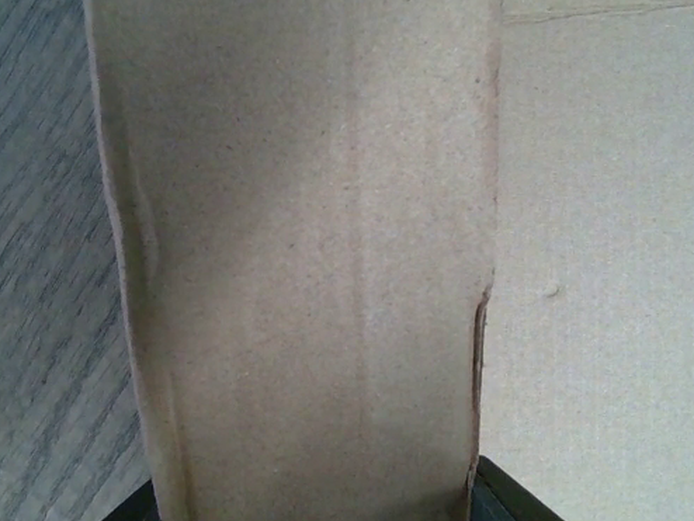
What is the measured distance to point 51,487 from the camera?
0.529ft

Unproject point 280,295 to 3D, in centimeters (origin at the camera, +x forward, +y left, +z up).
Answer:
(6.7, 0.8, -0.4)

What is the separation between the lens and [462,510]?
0.08m

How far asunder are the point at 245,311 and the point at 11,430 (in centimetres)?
13.7

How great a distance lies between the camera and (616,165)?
0.15 meters

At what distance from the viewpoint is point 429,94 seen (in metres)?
0.07

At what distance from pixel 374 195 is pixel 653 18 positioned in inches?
5.04

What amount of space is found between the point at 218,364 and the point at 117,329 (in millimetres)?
104

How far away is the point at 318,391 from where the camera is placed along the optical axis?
0.07 meters

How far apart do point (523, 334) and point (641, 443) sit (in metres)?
0.05

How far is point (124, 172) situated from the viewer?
2.53 inches

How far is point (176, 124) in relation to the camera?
0.211 ft

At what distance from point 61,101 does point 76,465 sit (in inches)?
4.22

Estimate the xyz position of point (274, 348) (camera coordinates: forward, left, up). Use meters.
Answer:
(0.068, 0.009, -0.011)

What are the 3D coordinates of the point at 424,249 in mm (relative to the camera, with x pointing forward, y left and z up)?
(69, -10, 1)

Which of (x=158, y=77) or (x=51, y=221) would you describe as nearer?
(x=158, y=77)

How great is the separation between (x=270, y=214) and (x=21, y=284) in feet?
0.41

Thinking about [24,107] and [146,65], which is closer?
[146,65]

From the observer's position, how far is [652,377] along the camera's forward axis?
0.16m

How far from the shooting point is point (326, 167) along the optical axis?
0.07 m

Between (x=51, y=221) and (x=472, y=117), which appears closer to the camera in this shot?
(x=472, y=117)
